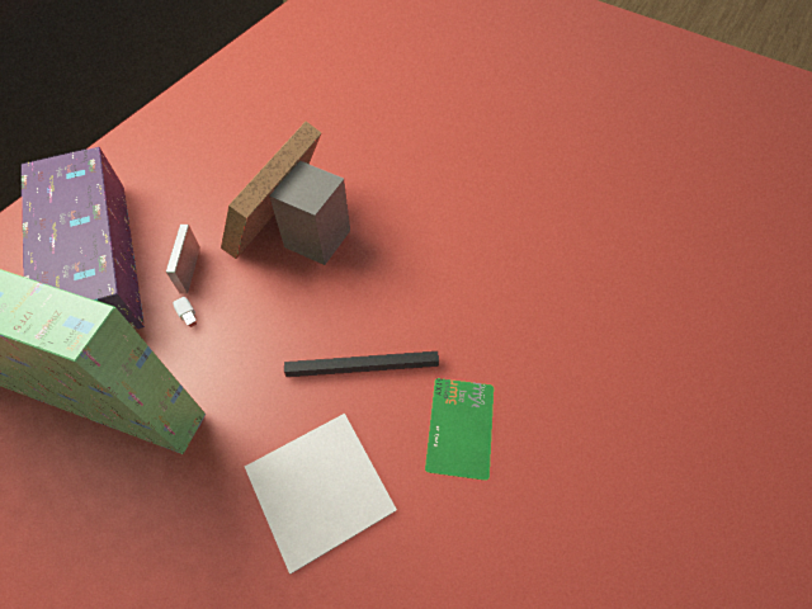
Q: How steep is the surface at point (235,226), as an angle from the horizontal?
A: 90°.
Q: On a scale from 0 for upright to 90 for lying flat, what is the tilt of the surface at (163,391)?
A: 0°.
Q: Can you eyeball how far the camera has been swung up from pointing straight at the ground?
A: 31°.
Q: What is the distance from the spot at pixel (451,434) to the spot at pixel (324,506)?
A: 12.1 cm.
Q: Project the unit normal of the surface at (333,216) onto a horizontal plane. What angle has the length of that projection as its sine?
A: 90°.
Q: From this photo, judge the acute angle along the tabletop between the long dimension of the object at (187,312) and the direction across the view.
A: 56°.
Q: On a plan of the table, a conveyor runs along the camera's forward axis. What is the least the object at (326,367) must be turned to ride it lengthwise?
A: 84°.
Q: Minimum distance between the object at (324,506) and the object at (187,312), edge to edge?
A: 15.0 cm.
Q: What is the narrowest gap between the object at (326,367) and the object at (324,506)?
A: 4.0 cm.
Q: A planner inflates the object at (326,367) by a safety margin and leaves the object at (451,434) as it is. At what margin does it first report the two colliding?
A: 1.2 cm.
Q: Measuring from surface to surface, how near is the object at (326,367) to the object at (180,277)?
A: 13.3 cm.
